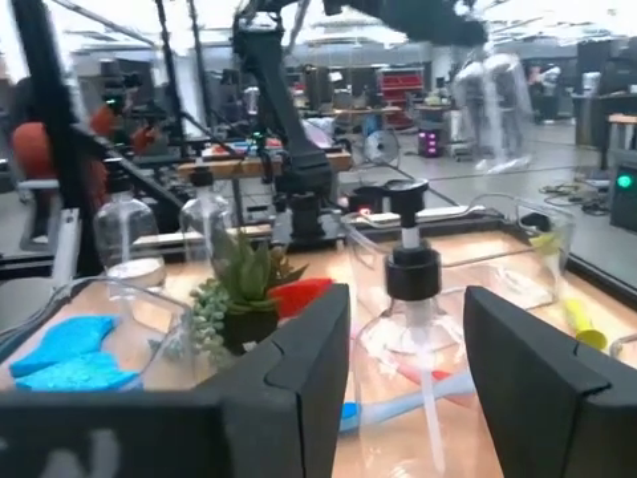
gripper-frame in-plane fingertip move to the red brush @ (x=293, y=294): Left 7.7 centimetres; down 13.7 centimetres.
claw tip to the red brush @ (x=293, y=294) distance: 31.0 centimetres.
